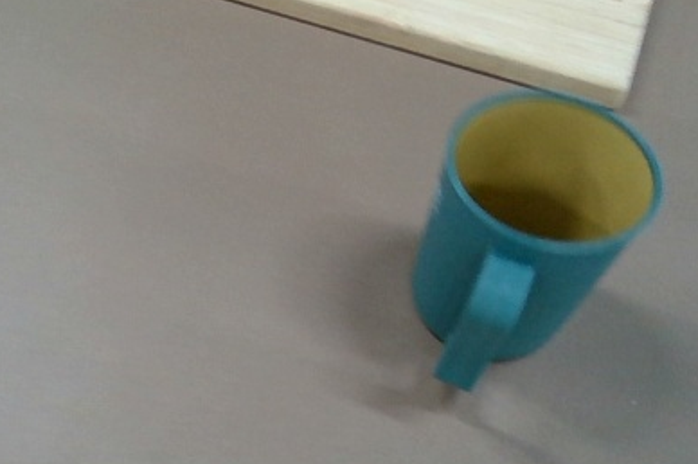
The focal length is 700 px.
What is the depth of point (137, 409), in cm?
31.8
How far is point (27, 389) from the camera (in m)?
0.324
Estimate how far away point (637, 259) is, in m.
0.359
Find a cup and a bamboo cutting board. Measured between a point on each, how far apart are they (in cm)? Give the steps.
Cup: at (549, 182), depth: about 31.0 cm
Bamboo cutting board: at (560, 26), depth: about 44.0 cm
Difference in the image plane: about 13.6 cm
Depth difference = 44.0 - 31.0 = 13.0 cm
Distance = sqrt(difference in the image plane^2 + depth difference^2) = sqrt(13.6^2 + 13.0^2) = 18.8 cm
